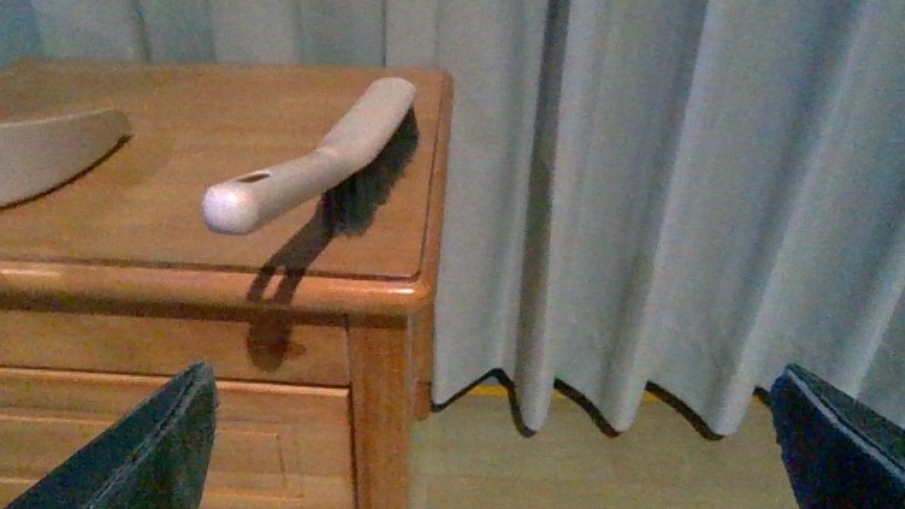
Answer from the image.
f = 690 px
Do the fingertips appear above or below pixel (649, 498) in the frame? In the frame, the fingertips are above pixel (649, 498).
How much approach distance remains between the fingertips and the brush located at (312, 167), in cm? About 25.8 centimeters along the axis.
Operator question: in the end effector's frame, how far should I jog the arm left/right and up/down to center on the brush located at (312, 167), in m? Move the gripper 0.074 meters left and 0.082 meters down.
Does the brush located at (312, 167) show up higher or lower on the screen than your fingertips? In the camera image, the brush located at (312, 167) appears higher than the fingertips.
